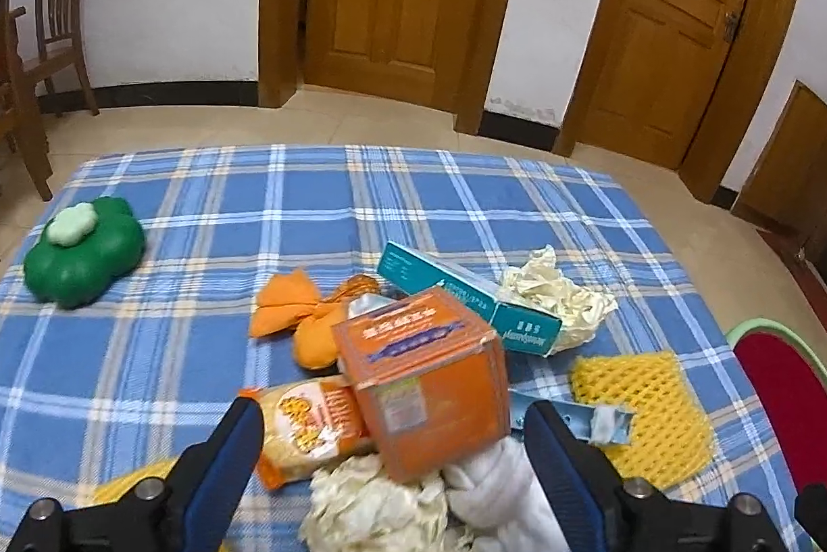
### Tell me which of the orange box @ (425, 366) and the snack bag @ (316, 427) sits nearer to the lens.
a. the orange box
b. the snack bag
a

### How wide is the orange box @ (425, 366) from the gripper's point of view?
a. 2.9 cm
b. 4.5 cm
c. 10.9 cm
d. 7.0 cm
b

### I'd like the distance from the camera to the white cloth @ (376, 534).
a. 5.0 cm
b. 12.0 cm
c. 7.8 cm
b

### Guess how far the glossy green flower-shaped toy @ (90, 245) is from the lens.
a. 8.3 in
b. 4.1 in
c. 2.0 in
a

